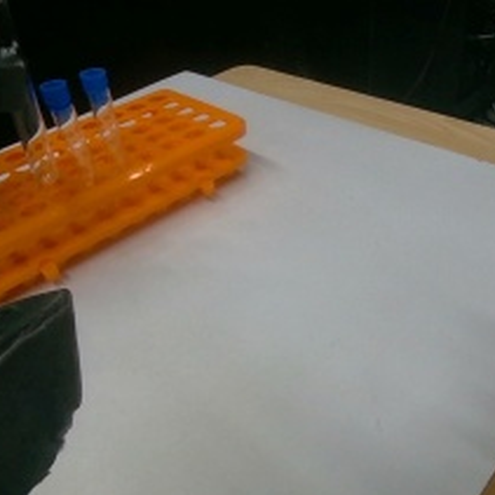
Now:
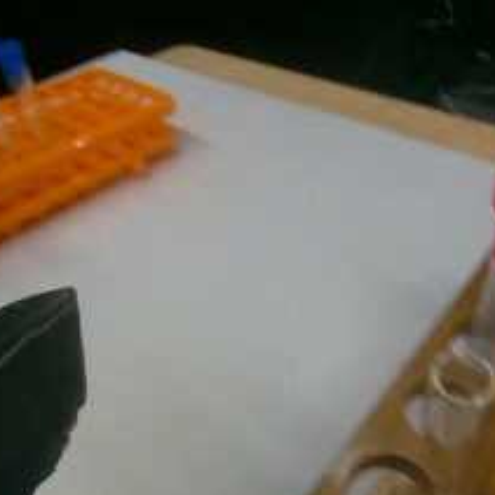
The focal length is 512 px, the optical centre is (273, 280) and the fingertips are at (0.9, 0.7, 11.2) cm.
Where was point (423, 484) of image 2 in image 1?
out of view
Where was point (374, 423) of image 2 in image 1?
out of view
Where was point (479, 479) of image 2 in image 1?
out of view
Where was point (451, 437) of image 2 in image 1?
out of view
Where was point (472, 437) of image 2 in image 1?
out of view
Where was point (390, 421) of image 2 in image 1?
out of view
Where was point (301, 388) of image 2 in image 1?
[388, 427]
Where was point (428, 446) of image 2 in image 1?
out of view
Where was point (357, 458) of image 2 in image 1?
out of view
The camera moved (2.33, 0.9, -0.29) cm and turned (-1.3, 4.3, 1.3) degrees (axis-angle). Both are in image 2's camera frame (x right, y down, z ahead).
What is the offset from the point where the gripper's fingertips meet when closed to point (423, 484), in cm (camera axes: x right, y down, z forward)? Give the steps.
Match in image 1: out of view, so can't triangulate
Estimated depth ≈ 13.4 cm
Right of the camera = (x - centre x) × depth / focal length = (423 - 273) × 13.4 / 512 = 3.9 cm
Down from the camera = (y - centre y) × depth / focal length = (484 - 280) × 13.4 / 512 = 5.3 cm
From the fingertips = (right, down, depth) - fingertips = (3.9, 5.3, 13.4) - (0.9, 0.7, 11.2) = (3.0, 4.6, 2.2) cm
Is that point where the fingertips would close? no
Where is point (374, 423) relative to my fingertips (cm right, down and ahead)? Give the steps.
Match in image 1: out of view, so can't triangulate
Estimated depth ≈ 14.4 cm
Right of the camera = (x - centre x) × depth / focal length = (374 - 273) × 14.4 / 512 = 2.8 cm
Down from the camera = (y - centre y) × depth / focal length = (423 - 280) × 14.4 / 512 = 4.0 cm
From the fingertips = (right, down, depth) - fingertips = (2.8, 4.0, 14.4) - (0.9, 0.7, 11.2) = (1.9, 3.3, 3.2) cm
Is that point where the fingertips would close? no
